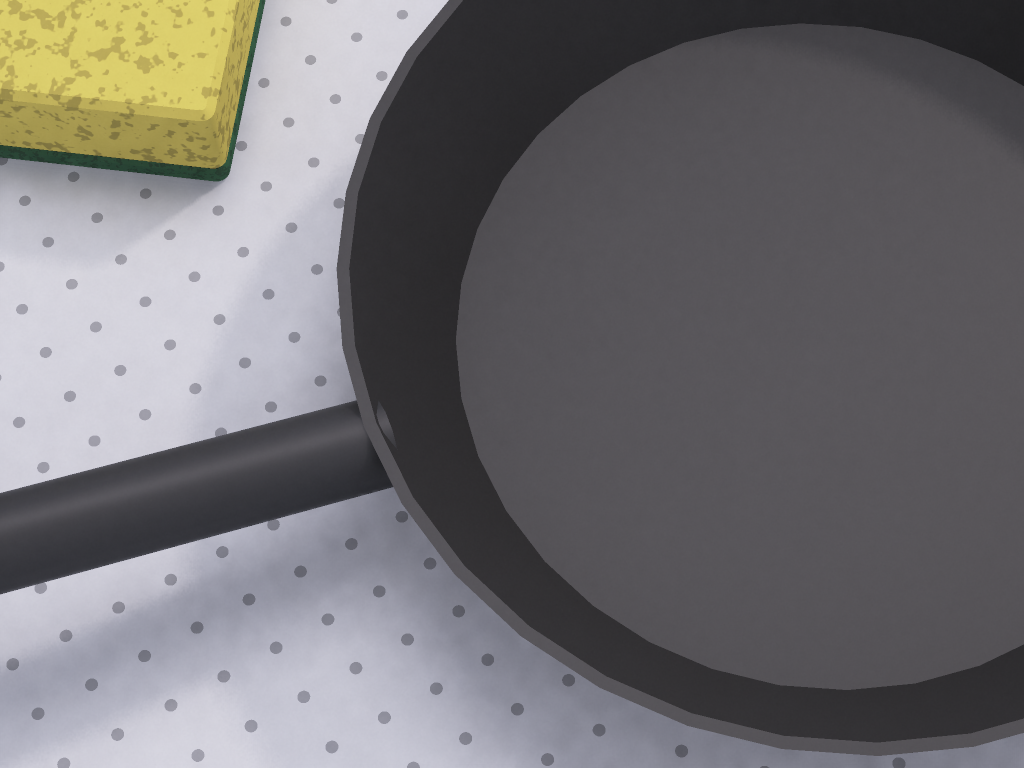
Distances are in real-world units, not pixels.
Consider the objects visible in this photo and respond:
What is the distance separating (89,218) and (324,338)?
0.236 ft

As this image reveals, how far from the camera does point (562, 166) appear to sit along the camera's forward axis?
2.012 ft

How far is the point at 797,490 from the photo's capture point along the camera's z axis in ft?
1.888

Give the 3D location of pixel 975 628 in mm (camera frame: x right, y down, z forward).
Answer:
(111, 59, 561)

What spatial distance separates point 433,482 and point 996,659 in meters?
0.141

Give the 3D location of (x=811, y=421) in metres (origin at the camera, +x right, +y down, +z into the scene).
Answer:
(0.075, 0.009, 0.583)

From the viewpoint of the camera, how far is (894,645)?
22.01 inches

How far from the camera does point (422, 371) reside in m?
0.573

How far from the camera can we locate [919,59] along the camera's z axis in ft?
2.052

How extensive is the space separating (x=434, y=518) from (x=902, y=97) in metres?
0.184

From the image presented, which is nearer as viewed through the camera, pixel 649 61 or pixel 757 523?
pixel 757 523

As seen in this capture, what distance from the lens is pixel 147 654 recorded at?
1.852 feet

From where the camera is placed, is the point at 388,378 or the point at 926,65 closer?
the point at 388,378

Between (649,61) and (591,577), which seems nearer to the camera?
(591,577)

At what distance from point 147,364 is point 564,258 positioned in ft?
0.361

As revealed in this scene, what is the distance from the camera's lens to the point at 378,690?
0.560 meters

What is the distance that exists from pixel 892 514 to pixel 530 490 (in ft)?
0.292

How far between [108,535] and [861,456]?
186 mm

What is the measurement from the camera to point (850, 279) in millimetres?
599

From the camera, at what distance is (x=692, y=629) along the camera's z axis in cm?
56.1

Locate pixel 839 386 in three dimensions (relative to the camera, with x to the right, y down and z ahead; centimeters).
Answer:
(8.2, 0.1, 58.7)
